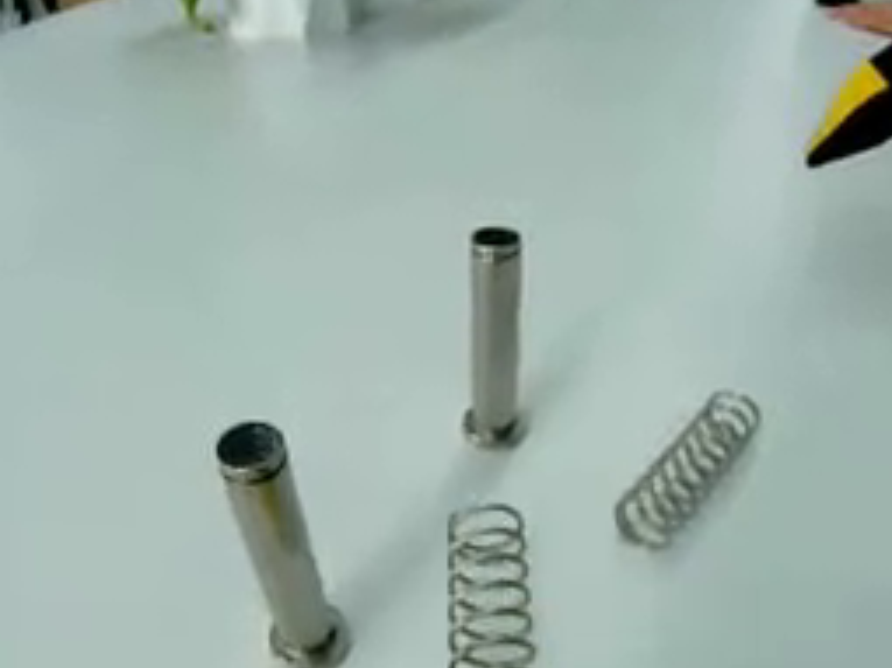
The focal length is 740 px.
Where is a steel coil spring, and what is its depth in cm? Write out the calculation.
Location: (491, 575)
Opposite edges: (448, 637), (531, 631)
Size in the image = √((531 - 448)² + (637 - 631)²) = 83 px
Actual size ≈ 1.8 cm
Depth = focal length · actual size / size in the image = 740 · 1.8 / 83 = 16.0 cm
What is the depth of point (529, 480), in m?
0.188
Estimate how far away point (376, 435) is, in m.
0.200
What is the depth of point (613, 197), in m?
0.318
